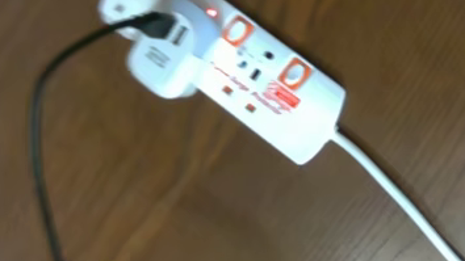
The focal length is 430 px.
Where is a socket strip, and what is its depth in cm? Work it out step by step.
Pixel: (259, 79)
Endpoints: (198, 89), (250, 18)
Apparent size = √((250 - 198)² + (89 - 18)²) = 88 px
True size ≈ 6.7 cm
Depth = focal length · true size / apparent size = 430 · 6.7 / 88 = 32.7 cm
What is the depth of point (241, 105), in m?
0.32
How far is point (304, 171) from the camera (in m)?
0.35
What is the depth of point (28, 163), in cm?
39.4
